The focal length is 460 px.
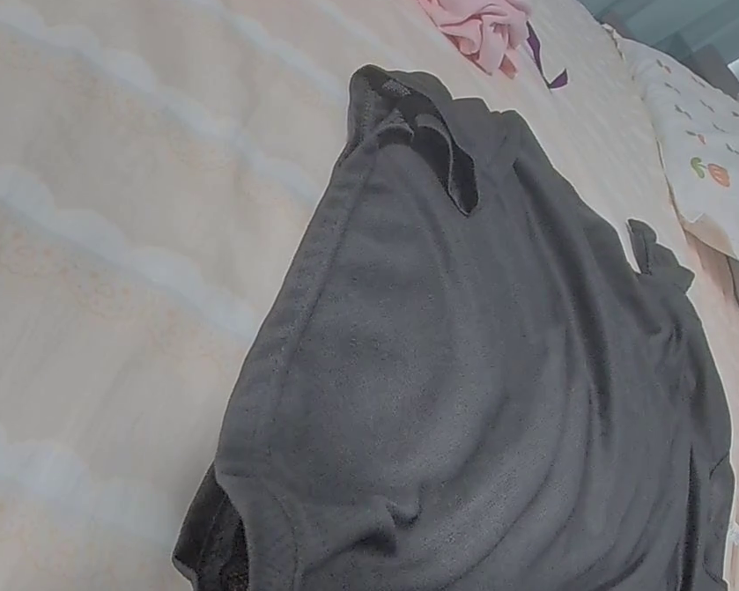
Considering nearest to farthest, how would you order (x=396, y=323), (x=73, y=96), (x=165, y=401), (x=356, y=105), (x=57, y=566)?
1. (x=57, y=566)
2. (x=165, y=401)
3. (x=73, y=96)
4. (x=396, y=323)
5. (x=356, y=105)

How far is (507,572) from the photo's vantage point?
196mm

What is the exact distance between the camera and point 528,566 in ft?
0.678

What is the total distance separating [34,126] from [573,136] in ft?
1.653

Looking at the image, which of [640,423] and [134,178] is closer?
[134,178]

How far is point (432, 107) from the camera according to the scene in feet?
0.864

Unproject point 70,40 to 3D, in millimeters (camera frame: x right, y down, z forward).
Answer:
(-116, -117, 160)

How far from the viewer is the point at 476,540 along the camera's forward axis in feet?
0.601

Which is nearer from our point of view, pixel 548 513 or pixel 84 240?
pixel 84 240

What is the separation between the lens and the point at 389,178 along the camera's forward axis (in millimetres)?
241

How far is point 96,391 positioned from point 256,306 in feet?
0.220

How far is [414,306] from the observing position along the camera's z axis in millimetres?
216

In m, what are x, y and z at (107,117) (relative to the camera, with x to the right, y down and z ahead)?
(-0.095, -0.074, 0.157)

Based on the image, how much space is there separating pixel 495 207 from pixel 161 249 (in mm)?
213

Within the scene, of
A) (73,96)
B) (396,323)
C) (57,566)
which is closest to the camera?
(57,566)

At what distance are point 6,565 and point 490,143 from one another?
0.327m

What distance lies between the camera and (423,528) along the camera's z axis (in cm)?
16.9

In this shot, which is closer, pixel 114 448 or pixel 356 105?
pixel 114 448

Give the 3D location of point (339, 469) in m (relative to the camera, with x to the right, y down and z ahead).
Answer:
(-0.009, 0.061, 0.155)

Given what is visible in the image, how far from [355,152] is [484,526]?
7.17 inches

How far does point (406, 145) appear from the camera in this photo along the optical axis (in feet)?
0.849

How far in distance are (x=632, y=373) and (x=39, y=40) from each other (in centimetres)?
42.6

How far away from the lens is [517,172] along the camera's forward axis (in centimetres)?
33.0
